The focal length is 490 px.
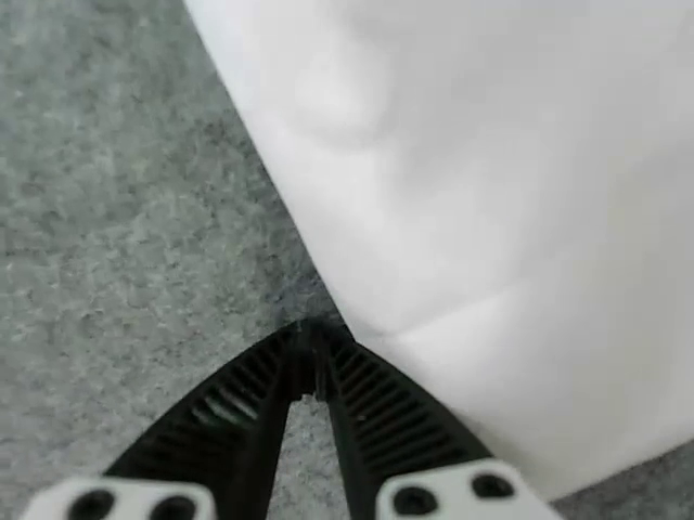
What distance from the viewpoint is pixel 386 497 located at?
0.07m

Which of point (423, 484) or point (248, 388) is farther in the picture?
point (248, 388)

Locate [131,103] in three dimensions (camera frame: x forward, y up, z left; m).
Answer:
(0.126, 0.041, 0.055)

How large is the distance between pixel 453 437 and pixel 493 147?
0.08 m

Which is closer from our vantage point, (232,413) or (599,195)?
(232,413)

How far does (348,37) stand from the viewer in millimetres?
122

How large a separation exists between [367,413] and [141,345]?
76 mm

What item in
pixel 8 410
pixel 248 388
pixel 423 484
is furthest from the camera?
pixel 8 410

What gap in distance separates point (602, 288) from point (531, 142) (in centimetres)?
4.5

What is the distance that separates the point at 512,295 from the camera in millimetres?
133

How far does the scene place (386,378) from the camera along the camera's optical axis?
10.7 centimetres

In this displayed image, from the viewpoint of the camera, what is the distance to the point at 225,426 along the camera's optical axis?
94 mm

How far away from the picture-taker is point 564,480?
0.440 feet

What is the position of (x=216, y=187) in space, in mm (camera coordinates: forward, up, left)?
(130, 20, 34)

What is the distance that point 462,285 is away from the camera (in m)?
0.13

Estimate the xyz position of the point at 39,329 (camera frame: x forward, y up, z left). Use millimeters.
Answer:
(141, -19, 88)

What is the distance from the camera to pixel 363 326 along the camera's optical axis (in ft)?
0.44

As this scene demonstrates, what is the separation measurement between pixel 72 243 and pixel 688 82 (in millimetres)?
167

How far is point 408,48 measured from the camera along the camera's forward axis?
0.12 m

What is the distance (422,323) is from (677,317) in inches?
2.76

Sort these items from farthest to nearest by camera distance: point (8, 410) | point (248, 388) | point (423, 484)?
point (8, 410) → point (248, 388) → point (423, 484)

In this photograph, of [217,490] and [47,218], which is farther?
[47,218]

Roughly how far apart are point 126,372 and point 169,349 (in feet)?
0.05
